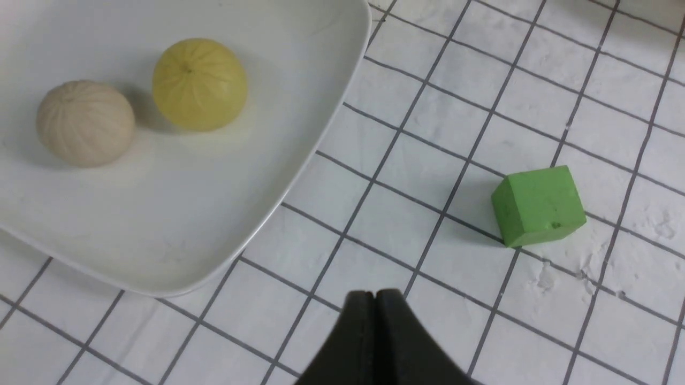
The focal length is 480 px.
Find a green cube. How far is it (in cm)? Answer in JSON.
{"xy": [536, 199], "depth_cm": 26.0}
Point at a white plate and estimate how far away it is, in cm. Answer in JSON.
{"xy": [148, 220], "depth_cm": 28.7}
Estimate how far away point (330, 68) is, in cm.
31.9
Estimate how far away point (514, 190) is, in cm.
26.2
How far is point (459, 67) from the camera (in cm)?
33.3
